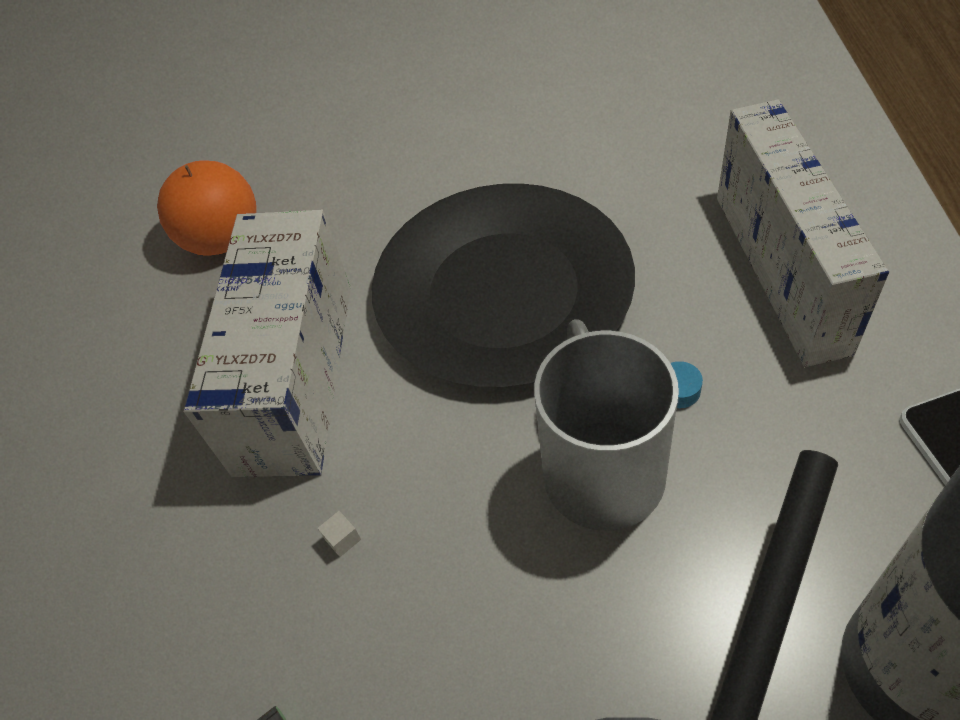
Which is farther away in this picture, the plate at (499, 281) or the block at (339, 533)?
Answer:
The plate.
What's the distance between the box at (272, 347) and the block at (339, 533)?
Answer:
12.9 cm.
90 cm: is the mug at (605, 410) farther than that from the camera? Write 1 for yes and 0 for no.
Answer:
0
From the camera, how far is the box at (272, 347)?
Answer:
56.9 cm.
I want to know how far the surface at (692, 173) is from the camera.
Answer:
74.4 cm.
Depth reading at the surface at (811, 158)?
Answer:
61.0 cm.
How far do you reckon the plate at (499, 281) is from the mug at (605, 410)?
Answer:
15.5 cm.
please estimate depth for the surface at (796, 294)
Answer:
60.5 cm.
